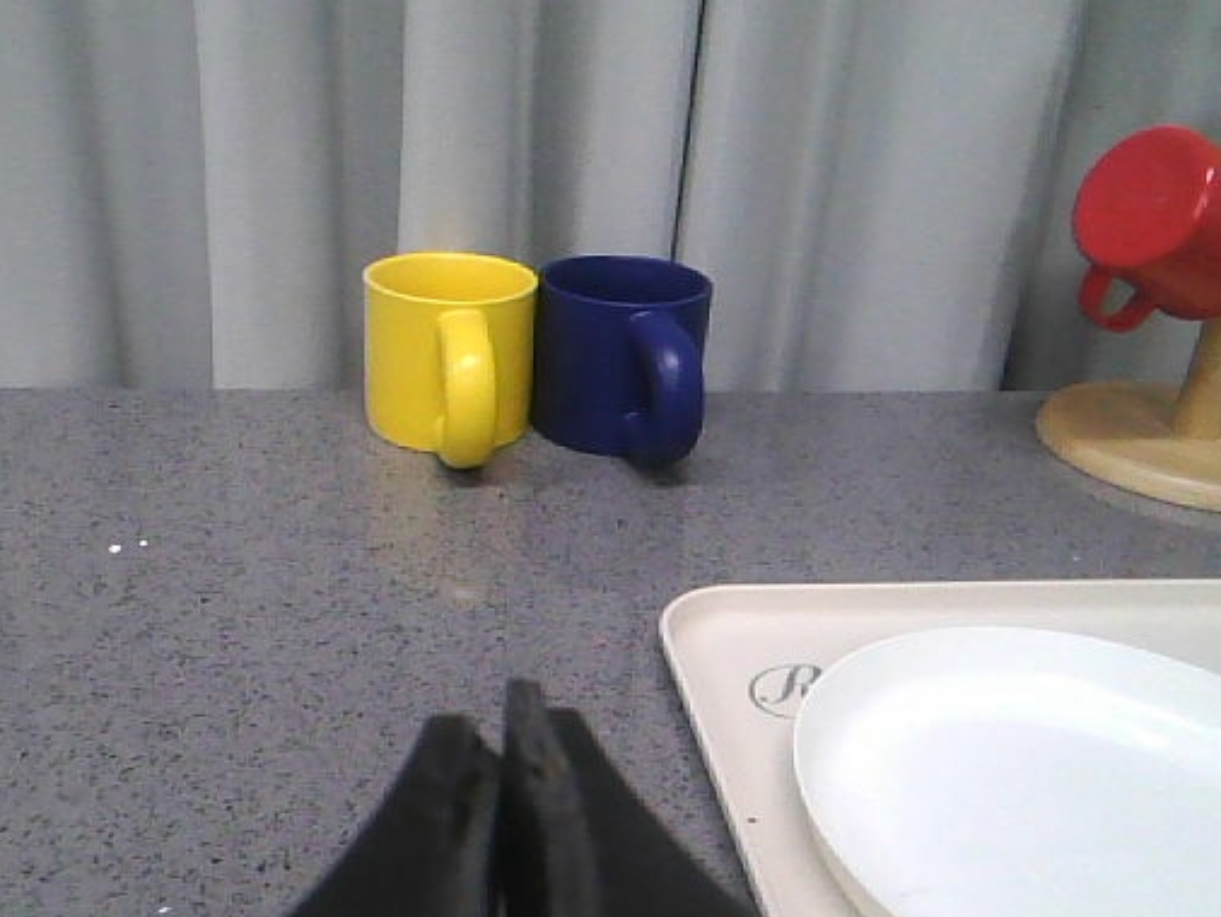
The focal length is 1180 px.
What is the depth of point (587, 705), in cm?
41.6
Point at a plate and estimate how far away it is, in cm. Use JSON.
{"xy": [1033, 802], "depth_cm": 37.5}
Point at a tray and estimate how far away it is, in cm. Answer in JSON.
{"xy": [749, 647], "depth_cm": 44.9}
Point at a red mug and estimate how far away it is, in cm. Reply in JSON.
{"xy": [1173, 206], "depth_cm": 51.0}
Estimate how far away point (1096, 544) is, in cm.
53.4
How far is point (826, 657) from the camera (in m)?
0.445
